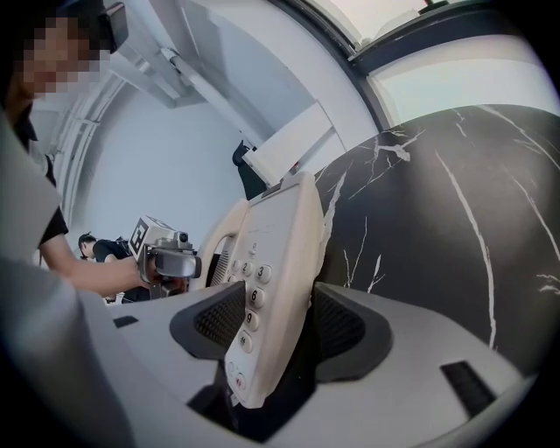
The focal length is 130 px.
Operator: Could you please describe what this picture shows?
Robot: A gripper is holding a pale telephone with a keypad beside a dark, marble-patterned surface, with people in the background of a bright room.
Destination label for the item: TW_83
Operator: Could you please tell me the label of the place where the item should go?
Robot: The item should go to TW_83.
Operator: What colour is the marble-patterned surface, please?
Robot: Black with white veins
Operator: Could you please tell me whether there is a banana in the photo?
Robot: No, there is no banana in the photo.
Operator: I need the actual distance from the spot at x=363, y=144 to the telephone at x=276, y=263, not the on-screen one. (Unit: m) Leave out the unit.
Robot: 0.292
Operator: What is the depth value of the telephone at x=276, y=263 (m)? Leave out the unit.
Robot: 0.095
